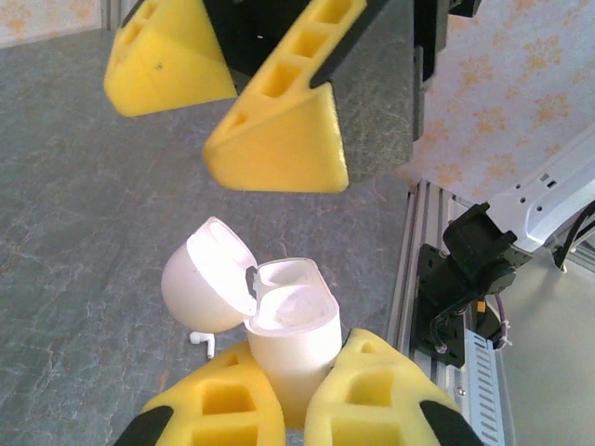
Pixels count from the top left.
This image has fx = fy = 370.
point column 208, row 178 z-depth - 52.7 cm.
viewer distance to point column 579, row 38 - 55.1 cm.
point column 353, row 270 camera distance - 49.6 cm.
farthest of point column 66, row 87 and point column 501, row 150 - Point column 501, row 150.
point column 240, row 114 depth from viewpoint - 9.7 cm.
